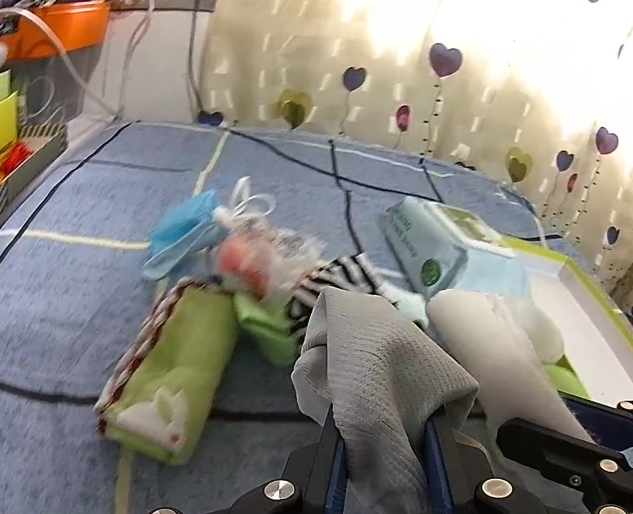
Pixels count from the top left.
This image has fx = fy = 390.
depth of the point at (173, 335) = 0.201 m
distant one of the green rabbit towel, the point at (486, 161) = the point at (486, 161)
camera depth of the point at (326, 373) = 0.133 m
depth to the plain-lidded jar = not in the image
